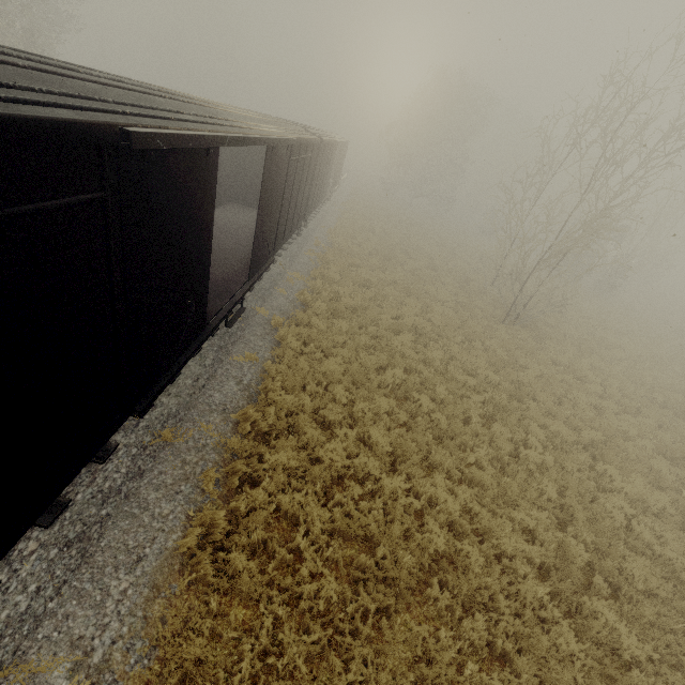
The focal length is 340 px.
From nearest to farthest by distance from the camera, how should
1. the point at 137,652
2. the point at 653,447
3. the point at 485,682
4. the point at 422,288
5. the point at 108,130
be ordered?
the point at 108,130 → the point at 137,652 → the point at 485,682 → the point at 653,447 → the point at 422,288

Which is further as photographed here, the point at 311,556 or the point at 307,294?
the point at 307,294

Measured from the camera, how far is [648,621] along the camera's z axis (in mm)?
5797

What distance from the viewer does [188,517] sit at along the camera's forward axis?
529 centimetres

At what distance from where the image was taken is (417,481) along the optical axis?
24.1ft

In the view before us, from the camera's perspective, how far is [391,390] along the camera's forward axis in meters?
10.2

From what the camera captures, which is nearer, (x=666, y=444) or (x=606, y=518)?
(x=606, y=518)

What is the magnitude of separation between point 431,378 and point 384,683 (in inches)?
287

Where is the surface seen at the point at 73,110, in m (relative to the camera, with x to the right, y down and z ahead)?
(-2.20, -1.89, 2.80)

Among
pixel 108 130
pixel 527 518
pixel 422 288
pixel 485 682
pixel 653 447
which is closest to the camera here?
pixel 108 130

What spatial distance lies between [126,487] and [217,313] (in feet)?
12.4

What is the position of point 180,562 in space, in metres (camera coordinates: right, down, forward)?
(-2.30, 3.12, 4.86)

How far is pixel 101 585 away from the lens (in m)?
4.25

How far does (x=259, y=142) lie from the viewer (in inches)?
259

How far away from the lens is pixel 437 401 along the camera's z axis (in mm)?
10023

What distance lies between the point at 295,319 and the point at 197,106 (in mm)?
6637

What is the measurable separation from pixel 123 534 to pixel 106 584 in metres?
0.62

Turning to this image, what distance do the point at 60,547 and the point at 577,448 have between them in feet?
39.3

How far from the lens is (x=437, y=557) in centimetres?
627

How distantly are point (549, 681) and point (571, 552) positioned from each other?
2.37 metres

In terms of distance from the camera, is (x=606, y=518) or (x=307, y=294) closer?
(x=606, y=518)

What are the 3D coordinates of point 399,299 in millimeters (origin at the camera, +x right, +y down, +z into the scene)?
(2649, -2005, 15844)

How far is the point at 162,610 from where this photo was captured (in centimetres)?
439
